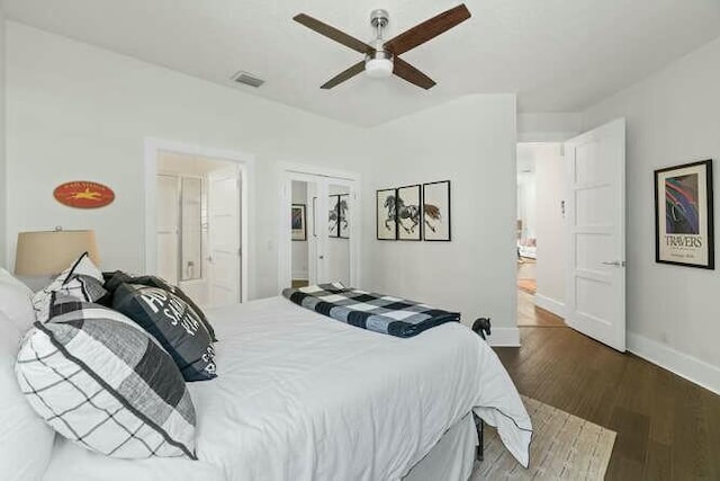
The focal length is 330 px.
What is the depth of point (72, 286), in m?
1.354
